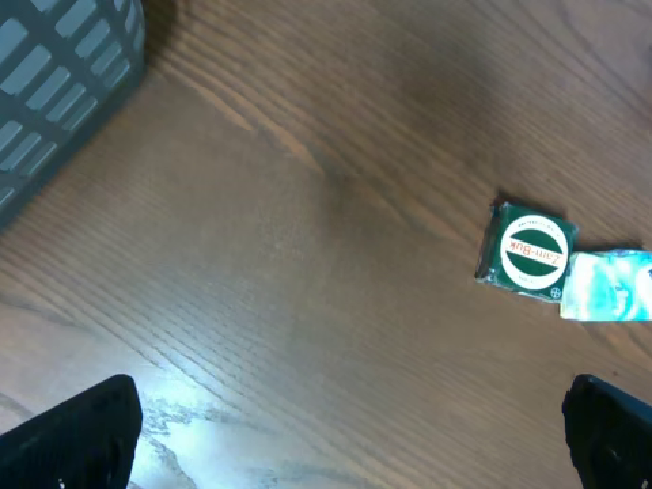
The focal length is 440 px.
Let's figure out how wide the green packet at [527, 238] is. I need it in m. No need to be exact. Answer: Something like 0.06 m.
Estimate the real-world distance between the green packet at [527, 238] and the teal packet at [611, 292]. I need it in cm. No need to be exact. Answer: I get 8 cm.
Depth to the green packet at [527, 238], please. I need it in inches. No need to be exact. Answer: Depth: 13 in.
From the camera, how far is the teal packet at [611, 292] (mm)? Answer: About 332 mm from the camera.
